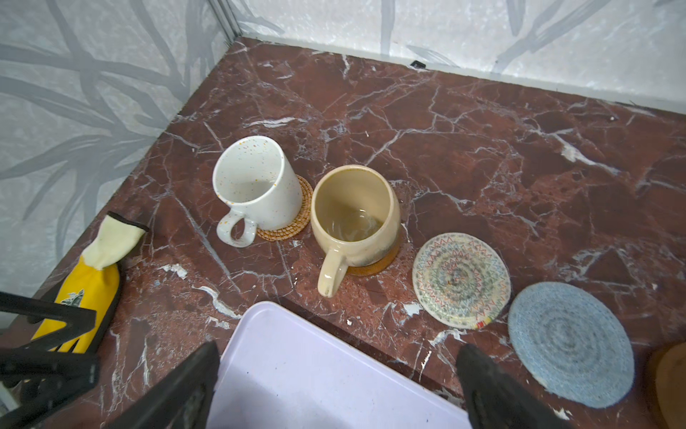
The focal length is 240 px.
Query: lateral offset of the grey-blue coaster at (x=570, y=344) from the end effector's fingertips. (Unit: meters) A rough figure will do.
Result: 0.24 meters to the right
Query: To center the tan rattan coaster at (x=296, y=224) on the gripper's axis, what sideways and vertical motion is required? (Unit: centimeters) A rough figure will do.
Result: 6 centimeters to the left / 8 centimeters down
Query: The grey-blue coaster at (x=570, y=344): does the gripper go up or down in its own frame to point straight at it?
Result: down
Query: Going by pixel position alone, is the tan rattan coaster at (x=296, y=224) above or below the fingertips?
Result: above
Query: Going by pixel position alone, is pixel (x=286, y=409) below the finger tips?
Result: yes
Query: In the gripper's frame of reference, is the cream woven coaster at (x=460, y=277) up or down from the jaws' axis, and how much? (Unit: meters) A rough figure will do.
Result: 0.10 meters down
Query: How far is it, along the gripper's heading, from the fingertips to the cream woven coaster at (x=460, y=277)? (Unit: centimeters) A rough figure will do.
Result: 17 centimeters
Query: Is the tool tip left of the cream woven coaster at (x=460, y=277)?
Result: yes
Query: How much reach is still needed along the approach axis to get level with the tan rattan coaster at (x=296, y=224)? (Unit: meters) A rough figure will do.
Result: 0.25 meters
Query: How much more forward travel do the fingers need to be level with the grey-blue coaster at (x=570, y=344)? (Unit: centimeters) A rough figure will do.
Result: 11 centimeters
